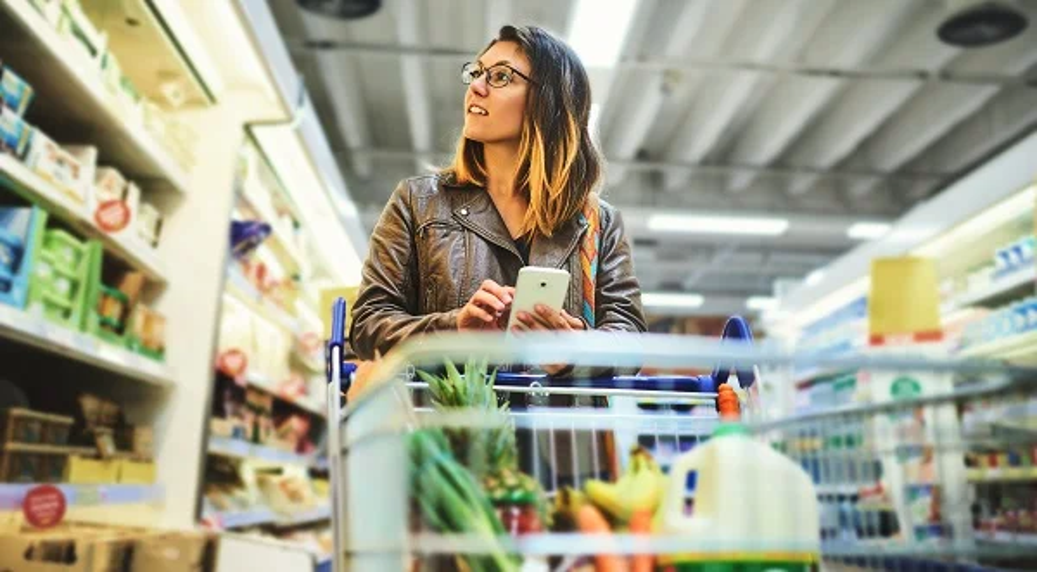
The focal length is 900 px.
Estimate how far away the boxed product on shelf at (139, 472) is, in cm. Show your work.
Edge pixels: (118, 470), (156, 473)
Physical size: about 12.4 cm
Size in pixels = sqrt((156 - 118)^2 + (473 - 470)^2) = 38 px
Depth = focal length * physical size / size in pixels = 900 * 12.4 / 38 = 293.7 cm
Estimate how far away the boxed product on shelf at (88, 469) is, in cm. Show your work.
Edge pixels: (66, 468), (118, 472)
Physical size: about 15.0 cm
Size in pixels = sqrt((118 - 66)^2 + (472 - 468)^2) = 52 px
Depth = focal length * physical size / size in pixels = 900 * 15.0 / 52 = 259.6 cm
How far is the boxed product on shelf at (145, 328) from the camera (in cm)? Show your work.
Edge pixels: (147, 305), (147, 356)
Physical size: about 17.4 cm
Size in pixels = 356 - 305 = 51 px
Depth = focal length * physical size / size in pixels = 900 * 17.4 / 51 = 307.1 cm
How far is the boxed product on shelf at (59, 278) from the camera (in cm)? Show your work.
Edge pixels: (76, 236), (49, 319)
Physical size: about 23.8 cm
Size in pixels = sqrt((76 - 49)^2 + (319 - 236)^2) = 87 px
Depth = focal length * physical size / size in pixels = 900 * 23.8 / 87 = 246.2 cm
